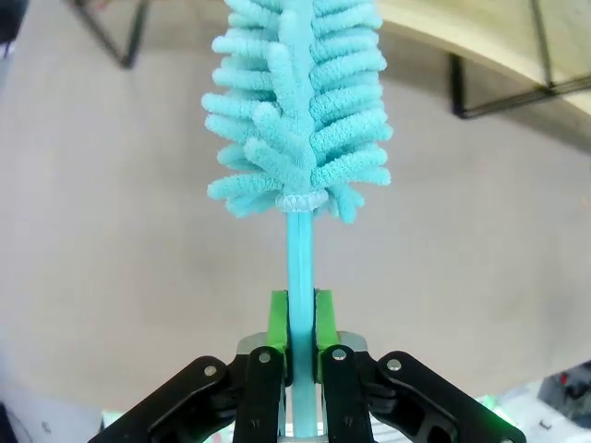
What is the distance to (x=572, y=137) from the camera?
444 millimetres

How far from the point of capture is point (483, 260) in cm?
42.2

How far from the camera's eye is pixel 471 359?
0.442 m

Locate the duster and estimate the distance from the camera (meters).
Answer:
(300, 102), 0.107 meters

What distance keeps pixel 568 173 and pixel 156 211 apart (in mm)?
642

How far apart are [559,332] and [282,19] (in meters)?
0.704

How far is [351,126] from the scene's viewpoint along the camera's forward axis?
4.38 inches

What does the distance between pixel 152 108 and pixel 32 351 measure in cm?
34.6

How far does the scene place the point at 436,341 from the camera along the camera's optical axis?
0.422 meters

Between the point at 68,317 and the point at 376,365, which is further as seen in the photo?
the point at 68,317

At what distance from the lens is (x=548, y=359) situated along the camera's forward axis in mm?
490

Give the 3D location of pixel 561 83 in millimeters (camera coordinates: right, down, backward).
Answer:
(242, -131, -215)

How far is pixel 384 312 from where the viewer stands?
40.0 centimetres

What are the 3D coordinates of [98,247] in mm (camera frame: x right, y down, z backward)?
(-217, 23, -325)

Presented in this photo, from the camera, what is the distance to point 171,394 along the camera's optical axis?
8.4 cm

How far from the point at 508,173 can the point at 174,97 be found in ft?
1.480

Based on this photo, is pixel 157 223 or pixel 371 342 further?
pixel 371 342

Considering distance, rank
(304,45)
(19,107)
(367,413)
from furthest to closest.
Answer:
(19,107) > (304,45) > (367,413)
